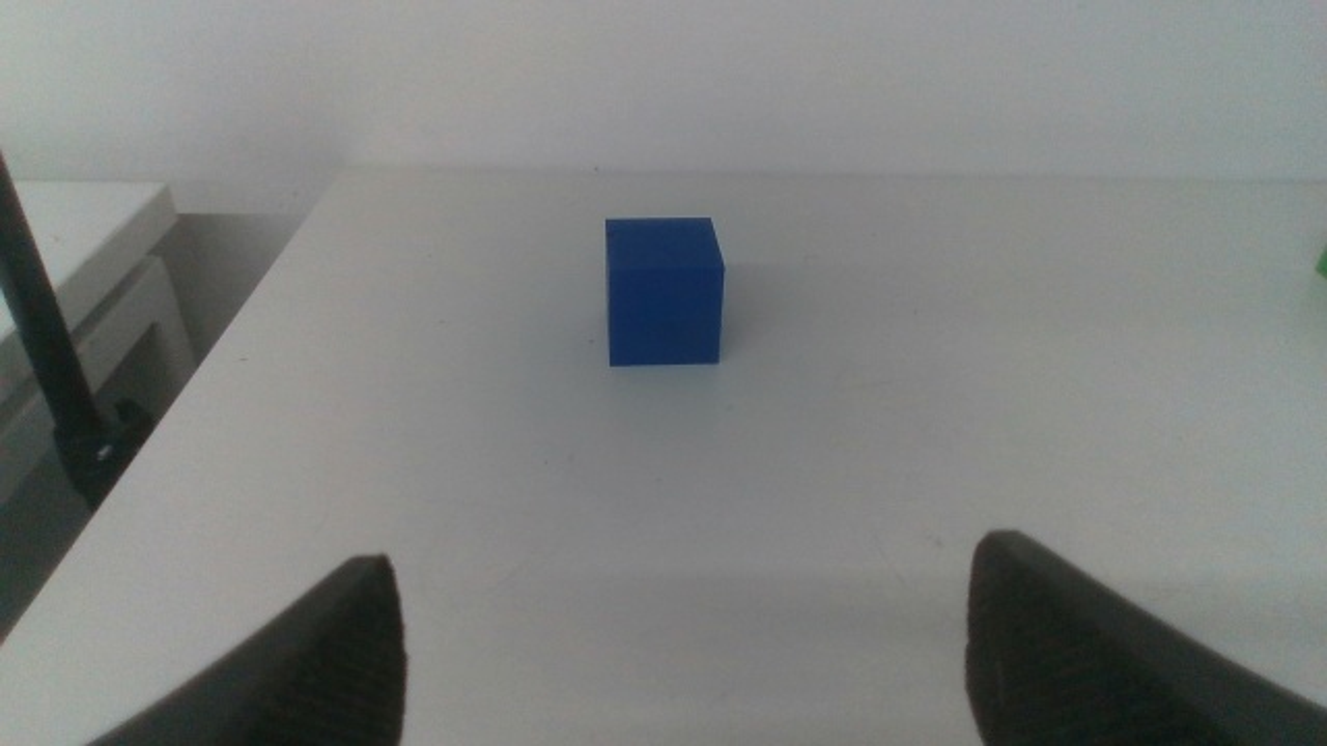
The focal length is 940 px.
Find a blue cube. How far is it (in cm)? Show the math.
Position in the image: (666, 260)
Edge pixels: (664, 218), (668, 363)
Size in pixels = √((668 − 664)² + (363 − 218)²) = 145 px
True size ≈ 6.8 cm
Depth = focal length × true size / size in pixels = 940 × 6.8 / 145 = 44.1 cm
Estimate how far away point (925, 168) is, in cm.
62.8
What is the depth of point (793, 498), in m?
0.361
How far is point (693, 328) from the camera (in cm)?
42.3
